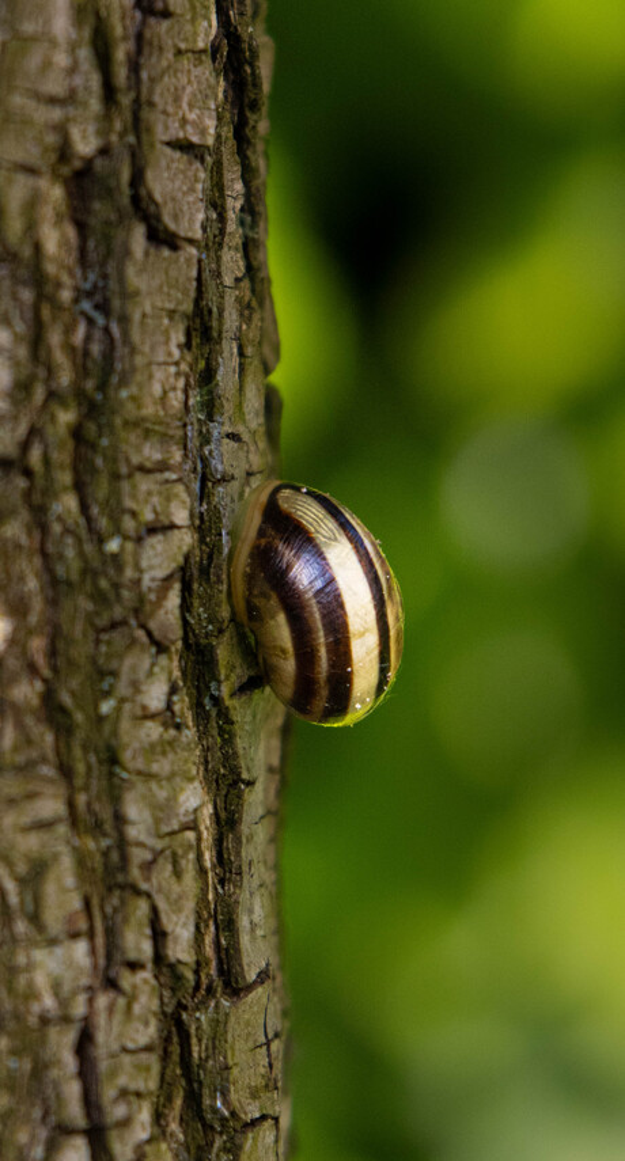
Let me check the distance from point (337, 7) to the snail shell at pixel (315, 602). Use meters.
0.060 m

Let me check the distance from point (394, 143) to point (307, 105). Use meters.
0.009 m

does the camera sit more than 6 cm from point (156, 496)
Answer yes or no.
Yes

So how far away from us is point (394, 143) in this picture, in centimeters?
12.0 cm

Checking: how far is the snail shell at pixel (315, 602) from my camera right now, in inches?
3.8 in

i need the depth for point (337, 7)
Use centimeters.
11.8 cm

